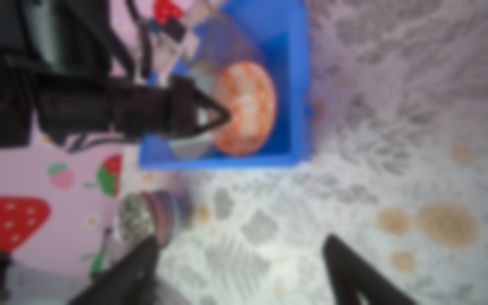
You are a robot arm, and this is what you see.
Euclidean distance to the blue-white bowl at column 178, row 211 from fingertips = 30.7 cm.
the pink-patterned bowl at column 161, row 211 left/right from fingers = Left: 15.2 cm.
